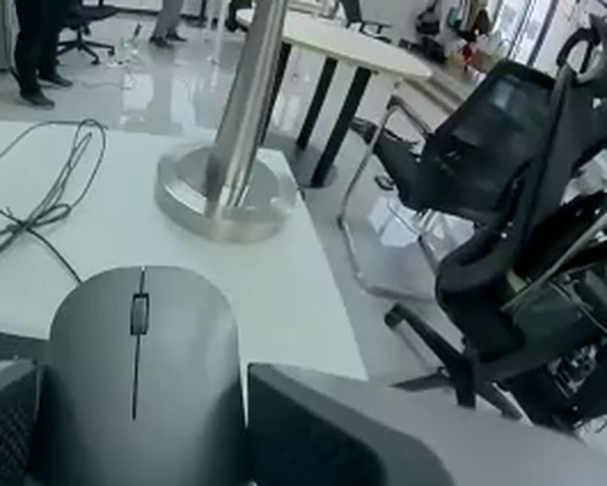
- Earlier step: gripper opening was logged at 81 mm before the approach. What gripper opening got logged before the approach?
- The gripper opening was logged at 81 mm.
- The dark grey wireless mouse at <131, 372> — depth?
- 3.3 inches
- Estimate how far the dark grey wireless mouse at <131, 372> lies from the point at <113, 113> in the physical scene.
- 86.9 inches
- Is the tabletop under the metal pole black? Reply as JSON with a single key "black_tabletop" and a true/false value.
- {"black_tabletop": false}
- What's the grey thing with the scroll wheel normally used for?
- moving a computer's cursor and clicking
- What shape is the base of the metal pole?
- The base is a round disc.
